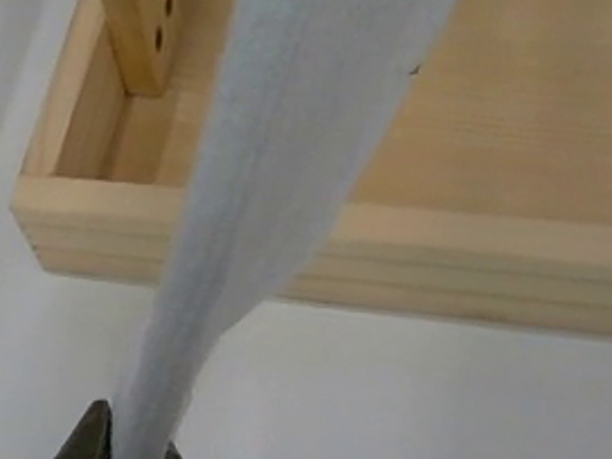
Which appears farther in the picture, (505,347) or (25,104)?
(25,104)

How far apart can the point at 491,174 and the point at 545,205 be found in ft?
0.080

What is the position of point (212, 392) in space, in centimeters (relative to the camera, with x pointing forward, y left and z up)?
(33.2, 3.5, -6.2)

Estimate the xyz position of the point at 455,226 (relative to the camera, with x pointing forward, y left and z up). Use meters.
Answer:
(0.308, -0.048, 0.001)

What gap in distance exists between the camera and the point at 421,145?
15.14 inches

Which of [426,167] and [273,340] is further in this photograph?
[426,167]

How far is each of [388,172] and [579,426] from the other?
12.4 centimetres

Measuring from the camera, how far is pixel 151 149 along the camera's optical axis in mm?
389

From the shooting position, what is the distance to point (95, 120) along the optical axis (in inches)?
14.45

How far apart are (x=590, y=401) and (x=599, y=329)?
0.087 feet

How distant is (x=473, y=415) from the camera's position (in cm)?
32.5

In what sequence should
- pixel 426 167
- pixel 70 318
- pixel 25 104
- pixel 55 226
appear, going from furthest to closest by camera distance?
pixel 25 104, pixel 426 167, pixel 70 318, pixel 55 226

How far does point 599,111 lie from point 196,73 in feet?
0.562

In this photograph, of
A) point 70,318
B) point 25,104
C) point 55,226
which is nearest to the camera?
point 55,226

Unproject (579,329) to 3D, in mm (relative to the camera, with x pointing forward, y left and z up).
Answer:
(338, -97, -37)

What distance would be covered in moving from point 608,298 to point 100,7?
0.227 m

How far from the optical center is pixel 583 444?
1.047 ft

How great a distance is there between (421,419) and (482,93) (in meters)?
0.149

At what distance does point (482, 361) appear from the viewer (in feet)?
1.104

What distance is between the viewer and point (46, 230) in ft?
1.084

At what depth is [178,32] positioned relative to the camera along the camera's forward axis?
16.53 inches

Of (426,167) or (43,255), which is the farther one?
(426,167)

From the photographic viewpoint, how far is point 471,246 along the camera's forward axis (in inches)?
11.99
